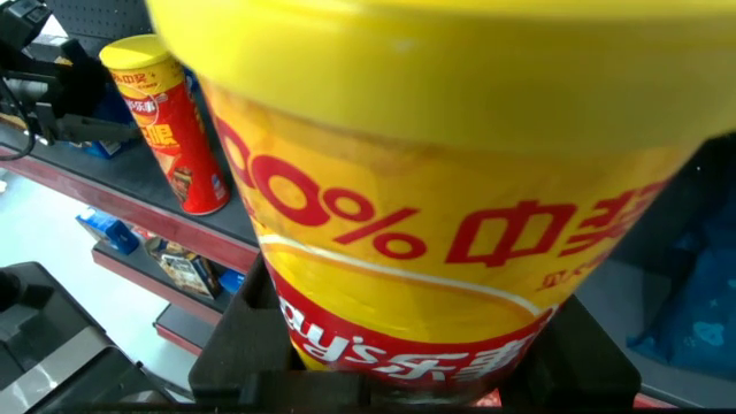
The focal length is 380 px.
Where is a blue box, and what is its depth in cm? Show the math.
Position in the image: (106, 228)
Edges: (79, 214), (137, 245)
Span in the image = √((137 − 79)² + (245 − 214)²) = 66 px
Actual span ≈ 17.3 cm
Depth = focal length × actual span ÷ span in the image = 380 × 17.3 ÷ 66 = 99.6 cm
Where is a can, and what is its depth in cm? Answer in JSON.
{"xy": [144, 68], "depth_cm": 35.3}
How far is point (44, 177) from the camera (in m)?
0.65
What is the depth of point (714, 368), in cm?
28.8
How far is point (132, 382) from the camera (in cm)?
47.3
